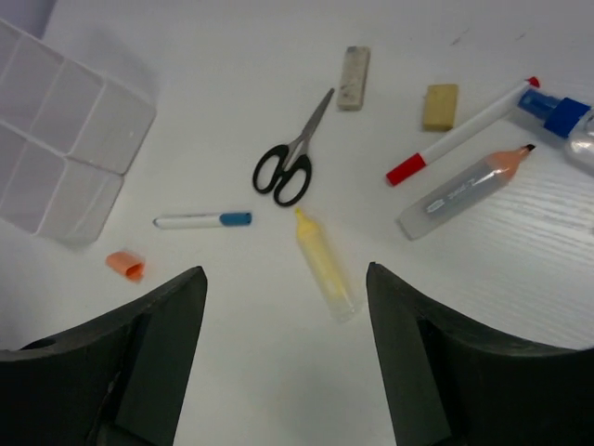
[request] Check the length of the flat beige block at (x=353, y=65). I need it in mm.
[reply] The maximum extent of the flat beige block at (x=353, y=65) is roughly 57 millimeters.
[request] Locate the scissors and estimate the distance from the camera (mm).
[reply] (x=292, y=163), 332 millimeters
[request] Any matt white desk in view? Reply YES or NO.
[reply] YES
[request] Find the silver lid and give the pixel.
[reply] This photo doesn't show any silver lid.
